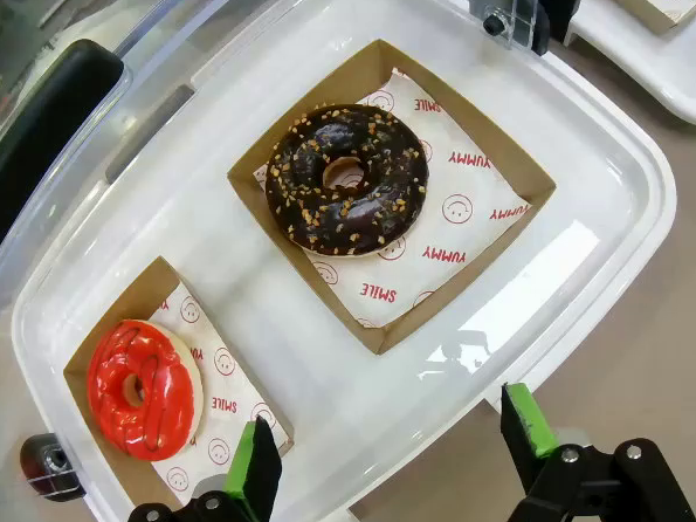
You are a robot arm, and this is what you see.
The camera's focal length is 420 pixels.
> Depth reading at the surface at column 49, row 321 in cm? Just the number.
29.7
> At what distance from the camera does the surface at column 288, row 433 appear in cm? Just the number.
23.2
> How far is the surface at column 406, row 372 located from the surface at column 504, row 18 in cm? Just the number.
21.3
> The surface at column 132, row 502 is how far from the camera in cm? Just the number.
22.8
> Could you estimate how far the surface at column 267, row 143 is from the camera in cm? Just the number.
24.4
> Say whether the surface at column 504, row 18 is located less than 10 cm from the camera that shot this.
no
